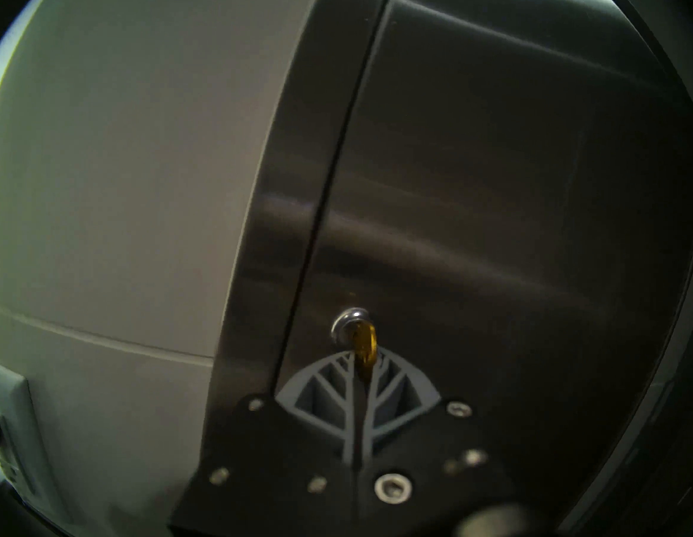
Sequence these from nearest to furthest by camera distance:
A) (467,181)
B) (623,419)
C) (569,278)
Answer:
(467,181), (569,278), (623,419)

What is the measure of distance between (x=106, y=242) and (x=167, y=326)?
0.033 metres

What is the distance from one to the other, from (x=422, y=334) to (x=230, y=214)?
93 mm

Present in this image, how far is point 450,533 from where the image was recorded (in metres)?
0.041

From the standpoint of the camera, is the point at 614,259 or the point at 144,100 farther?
the point at 614,259

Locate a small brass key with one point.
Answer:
[367, 340]

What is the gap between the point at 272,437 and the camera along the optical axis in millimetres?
67

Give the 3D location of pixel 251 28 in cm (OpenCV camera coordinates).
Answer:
(-3.0, -7.4, 7.8)

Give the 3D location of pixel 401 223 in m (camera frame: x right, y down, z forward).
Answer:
(0.021, -0.017, 0.108)

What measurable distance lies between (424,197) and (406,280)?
3.4 centimetres

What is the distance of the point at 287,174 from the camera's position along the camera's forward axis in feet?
0.304

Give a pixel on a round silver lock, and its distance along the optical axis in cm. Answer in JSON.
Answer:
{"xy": [347, 323], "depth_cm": 11.4}

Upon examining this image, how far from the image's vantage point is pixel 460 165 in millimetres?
108

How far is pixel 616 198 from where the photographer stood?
0.142m

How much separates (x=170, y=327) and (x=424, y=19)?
0.453 feet

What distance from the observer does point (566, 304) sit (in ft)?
0.499

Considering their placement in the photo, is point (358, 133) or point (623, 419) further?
point (623, 419)

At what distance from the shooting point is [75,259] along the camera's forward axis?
0.079 m

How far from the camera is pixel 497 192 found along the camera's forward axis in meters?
0.117
